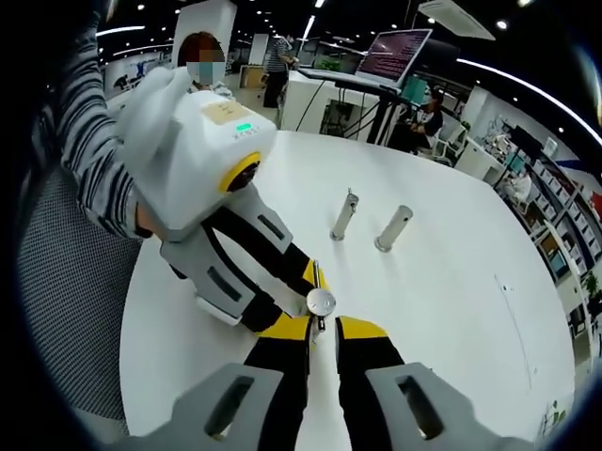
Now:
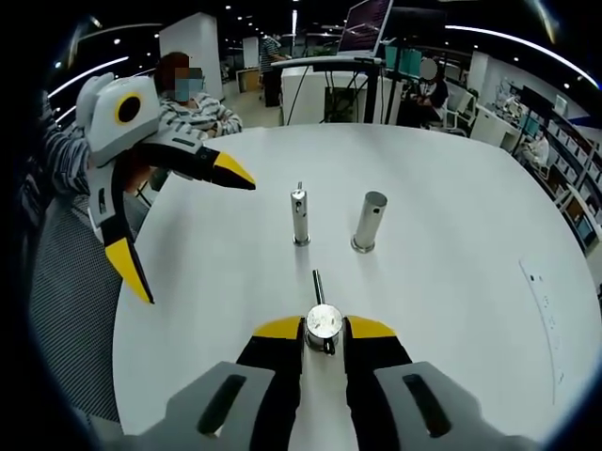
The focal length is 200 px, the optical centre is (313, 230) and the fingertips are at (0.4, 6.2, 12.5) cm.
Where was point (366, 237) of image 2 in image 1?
[388, 239]
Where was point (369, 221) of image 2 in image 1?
[395, 227]
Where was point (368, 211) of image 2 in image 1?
[398, 219]
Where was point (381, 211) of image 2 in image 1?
[407, 221]
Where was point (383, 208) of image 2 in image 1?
[410, 218]
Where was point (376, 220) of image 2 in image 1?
[401, 227]
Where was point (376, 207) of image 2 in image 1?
[406, 216]
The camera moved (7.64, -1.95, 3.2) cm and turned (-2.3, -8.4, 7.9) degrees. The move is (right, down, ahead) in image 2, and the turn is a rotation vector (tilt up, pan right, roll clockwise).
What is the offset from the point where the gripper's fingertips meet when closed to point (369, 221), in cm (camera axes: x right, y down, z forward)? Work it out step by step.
In image 1: (395, 227)
Lens distortion: too large to triangulate
Depth by eye ≈ 16.9 cm
Right of the camera = (x - centre x) × depth / focal length = (369 - 313) × 16.9 / 200 = 4.7 cm
Down from the camera = (y - centre y) × depth / focal length = (221 - 230) × 16.9 / 200 = -0.8 cm
Offset = (right, down, depth) - fingertips = (4.7, -0.8, 16.9) - (0.4, 6.2, 12.5) = (4.3, -7.0, 4.4) cm
Between the fingers? no
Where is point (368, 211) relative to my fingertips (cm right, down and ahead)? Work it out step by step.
In image 1: (398, 219)
Lens distortion: too large to triangulate
Depth by eye ≈ 16.2 cm
Right of the camera ≈ 4.6 cm
Down from the camera ≈ -1.5 cm
Offset = (right, down, depth) - fingertips = (4.6, -1.5, 16.2) - (0.4, 6.2, 12.5) = (4.2, -7.7, 3.7) cm
Between the fingers? no
